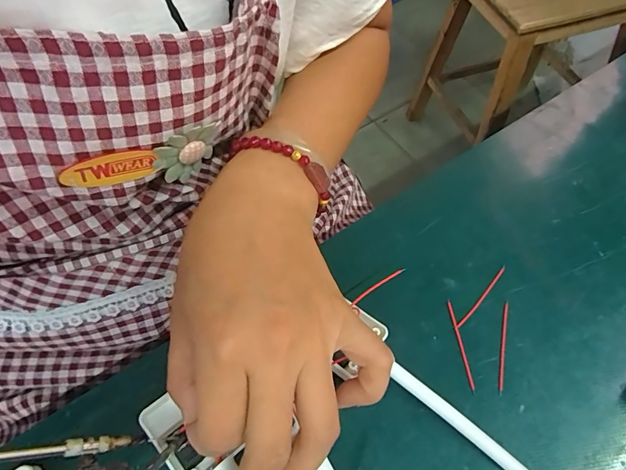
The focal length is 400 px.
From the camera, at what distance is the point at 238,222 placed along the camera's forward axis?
186mm

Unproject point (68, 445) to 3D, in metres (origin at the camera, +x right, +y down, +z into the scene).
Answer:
(-0.098, 0.085, 0.172)

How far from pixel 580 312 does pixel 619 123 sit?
19.3 cm

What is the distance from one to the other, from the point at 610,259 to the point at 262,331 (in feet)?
0.801

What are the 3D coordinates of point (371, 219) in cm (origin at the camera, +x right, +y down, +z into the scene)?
(4.2, -1.1, 27.5)

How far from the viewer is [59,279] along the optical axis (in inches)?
11.12

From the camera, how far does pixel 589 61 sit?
1.202 meters

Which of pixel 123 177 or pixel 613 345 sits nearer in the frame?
pixel 123 177

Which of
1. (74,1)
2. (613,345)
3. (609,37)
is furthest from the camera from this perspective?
(609,37)

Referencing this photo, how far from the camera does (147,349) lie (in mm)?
339

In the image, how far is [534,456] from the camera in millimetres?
201

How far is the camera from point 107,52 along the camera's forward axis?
0.159 meters

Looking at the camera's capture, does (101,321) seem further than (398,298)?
Yes

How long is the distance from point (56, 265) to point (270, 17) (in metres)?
0.215

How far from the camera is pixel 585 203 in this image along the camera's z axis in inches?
10.88

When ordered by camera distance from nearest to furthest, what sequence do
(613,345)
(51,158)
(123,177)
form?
(51,158)
(123,177)
(613,345)

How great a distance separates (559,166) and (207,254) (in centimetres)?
27.6

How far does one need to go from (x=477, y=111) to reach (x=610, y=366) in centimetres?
110.5

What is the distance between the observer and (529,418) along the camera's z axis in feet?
0.691

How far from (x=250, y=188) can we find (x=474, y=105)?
117.9 cm

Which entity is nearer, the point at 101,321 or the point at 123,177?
the point at 123,177

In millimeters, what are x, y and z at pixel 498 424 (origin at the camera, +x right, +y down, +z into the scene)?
(102, 105, 209)

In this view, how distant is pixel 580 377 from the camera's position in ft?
0.719
